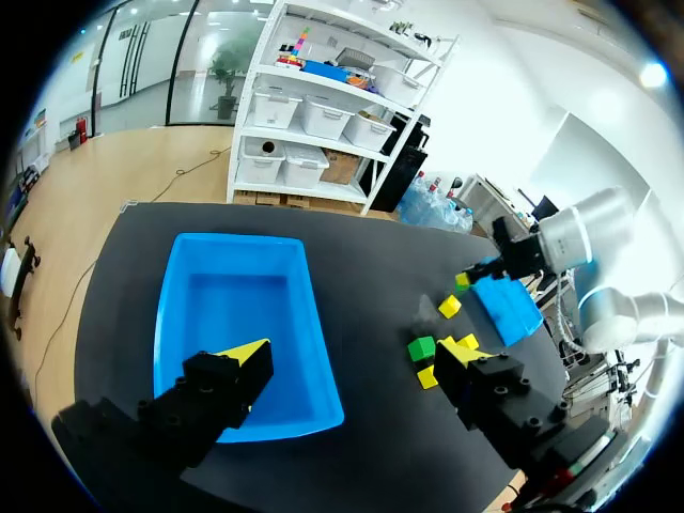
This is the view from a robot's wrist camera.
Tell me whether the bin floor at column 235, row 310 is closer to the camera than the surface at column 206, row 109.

yes

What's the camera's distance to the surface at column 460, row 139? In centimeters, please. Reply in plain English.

From where the picture was taken, the surface at column 460, row 139 is about 208.0 centimeters away.

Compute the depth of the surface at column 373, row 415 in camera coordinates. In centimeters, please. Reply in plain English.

Measured from the camera, the surface at column 373, row 415 is 24.0 centimeters away.

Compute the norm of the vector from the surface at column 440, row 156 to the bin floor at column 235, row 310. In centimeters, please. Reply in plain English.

The 3D distance between the surface at column 440, row 156 and the bin floor at column 235, row 310 comes to 259.2 centimeters.

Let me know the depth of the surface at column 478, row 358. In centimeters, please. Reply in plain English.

From the lens, the surface at column 478, row 358 is about 7.4 centimeters away.

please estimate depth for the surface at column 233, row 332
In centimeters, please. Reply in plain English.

From the viewpoint of this photo, the surface at column 233, row 332 is 24.1 centimeters away.

